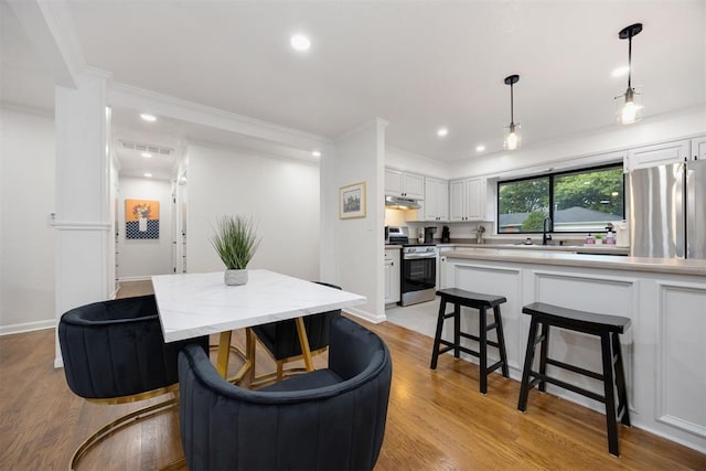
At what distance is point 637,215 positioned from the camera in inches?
121

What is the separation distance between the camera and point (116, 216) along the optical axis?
5301 millimetres

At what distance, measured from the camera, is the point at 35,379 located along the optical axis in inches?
82.4

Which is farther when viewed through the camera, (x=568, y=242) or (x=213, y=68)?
(x=568, y=242)

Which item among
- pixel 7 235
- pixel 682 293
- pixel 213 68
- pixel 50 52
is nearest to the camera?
pixel 682 293

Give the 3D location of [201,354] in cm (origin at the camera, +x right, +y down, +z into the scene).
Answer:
(-47, 37, 87)

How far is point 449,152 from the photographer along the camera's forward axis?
4.99 m

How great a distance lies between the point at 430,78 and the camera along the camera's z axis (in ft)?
8.46

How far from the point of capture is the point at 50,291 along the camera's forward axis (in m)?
3.19

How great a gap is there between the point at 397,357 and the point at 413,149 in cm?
344

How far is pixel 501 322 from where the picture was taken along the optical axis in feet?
7.07

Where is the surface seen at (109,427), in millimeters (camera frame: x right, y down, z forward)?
(-1330, 1050, 1553)

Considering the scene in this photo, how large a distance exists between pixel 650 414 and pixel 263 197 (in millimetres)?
4728

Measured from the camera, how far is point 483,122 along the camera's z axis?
3611 millimetres

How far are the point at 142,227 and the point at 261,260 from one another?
3.82 m

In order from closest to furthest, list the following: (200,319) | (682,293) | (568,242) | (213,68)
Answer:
(200,319), (682,293), (213,68), (568,242)

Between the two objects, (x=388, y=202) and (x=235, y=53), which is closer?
(x=235, y=53)

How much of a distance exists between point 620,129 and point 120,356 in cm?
539

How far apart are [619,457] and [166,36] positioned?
372 cm

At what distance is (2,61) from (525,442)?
4545 mm

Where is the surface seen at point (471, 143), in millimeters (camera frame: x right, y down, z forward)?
(1873, -1446, 4484)

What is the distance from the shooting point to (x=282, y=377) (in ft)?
6.44

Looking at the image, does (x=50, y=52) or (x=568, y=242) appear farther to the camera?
(x=568, y=242)
